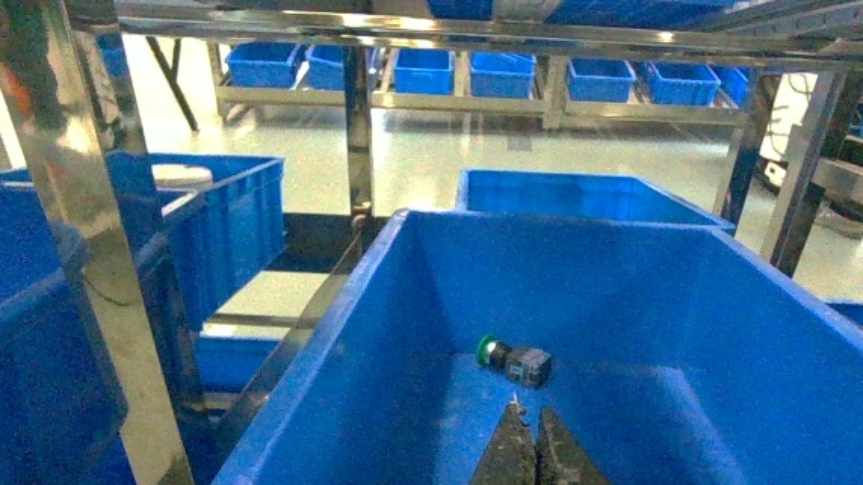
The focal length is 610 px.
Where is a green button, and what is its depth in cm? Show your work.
Location: (516, 358)
Edge pixels: (476, 353), (549, 372)
Size in pixels = √((549 - 476)² + (372 - 353)²) = 75 px
Real size ≈ 8.3 cm
Depth = focal length · real size / size in pixels = 610 · 8.3 / 75 = 67.5 cm
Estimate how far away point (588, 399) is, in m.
0.634
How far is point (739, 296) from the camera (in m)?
0.560
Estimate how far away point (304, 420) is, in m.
0.301
